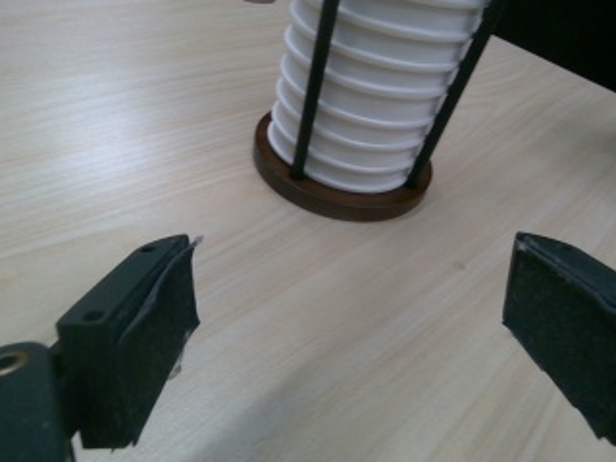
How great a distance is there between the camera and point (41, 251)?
0.559 feet

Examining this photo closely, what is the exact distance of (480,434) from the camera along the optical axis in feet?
0.49

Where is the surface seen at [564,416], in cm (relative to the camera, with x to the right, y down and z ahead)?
(10.1, 7.3, 16.2)

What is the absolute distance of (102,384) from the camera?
6.2 centimetres

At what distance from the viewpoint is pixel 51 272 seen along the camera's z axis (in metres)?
0.16

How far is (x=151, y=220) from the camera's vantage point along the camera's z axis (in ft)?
0.63

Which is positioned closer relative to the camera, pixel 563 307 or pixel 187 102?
pixel 563 307

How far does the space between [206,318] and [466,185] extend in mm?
184

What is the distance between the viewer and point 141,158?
0.22 m

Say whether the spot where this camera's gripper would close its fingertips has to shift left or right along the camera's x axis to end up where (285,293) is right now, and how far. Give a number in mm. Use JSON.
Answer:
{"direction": "left", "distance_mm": 20}

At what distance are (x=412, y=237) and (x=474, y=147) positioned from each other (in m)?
0.12

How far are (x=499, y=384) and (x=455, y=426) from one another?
3.0 cm

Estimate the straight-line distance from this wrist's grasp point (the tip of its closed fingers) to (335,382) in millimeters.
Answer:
63

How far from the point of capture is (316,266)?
19.3 centimetres

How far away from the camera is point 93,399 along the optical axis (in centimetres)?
6.2

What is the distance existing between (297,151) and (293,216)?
3.4cm

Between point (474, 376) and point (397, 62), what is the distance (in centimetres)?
12.9

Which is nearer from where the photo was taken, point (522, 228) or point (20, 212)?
point (20, 212)

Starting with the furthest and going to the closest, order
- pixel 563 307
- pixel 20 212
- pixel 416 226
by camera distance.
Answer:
pixel 416 226 > pixel 20 212 > pixel 563 307

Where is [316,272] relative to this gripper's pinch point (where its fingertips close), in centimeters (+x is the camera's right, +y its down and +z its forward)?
(-0.6, 1.1, 7.7)

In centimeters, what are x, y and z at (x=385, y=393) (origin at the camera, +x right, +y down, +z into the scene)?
(2.9, 6.0, 15.4)

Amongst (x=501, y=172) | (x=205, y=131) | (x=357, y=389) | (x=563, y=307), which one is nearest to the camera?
(x=563, y=307)

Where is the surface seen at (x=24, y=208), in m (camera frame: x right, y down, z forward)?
(-0.125, -0.010, 0.184)

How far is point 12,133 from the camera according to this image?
218 millimetres

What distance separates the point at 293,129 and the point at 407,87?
0.187 ft

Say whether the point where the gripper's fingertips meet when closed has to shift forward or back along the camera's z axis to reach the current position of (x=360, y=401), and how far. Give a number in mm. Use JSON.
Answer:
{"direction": "forward", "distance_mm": 37}
